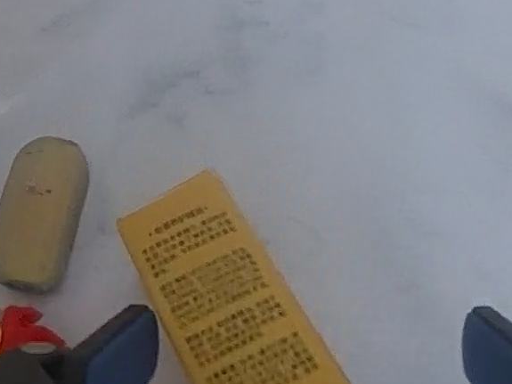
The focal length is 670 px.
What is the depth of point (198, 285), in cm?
15.5
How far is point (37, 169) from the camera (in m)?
0.194
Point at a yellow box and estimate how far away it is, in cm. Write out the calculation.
Position in the image: (231, 322)
Opposite edges: (175, 354), (291, 290)
Size in pixels = √((291 - 175)² + (354 - 290)²) = 132 px
Real size ≈ 3.1 cm
Depth = focal length × real size / size in pixels = 670 × 3.1 / 132 = 15.7 cm
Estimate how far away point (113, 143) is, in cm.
22.0
